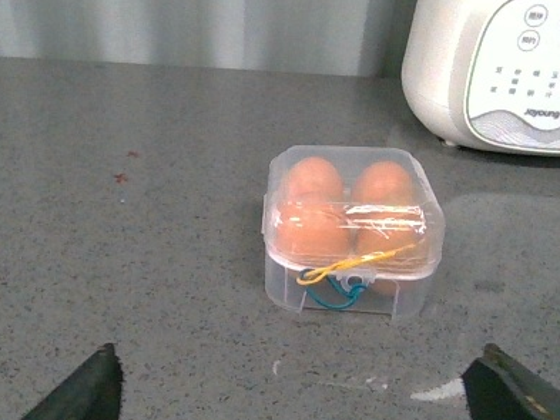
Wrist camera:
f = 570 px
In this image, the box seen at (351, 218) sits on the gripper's right.
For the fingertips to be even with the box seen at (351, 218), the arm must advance 0.202 metres.
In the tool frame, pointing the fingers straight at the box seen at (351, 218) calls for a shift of 0.052 metres right and 0.075 metres down.
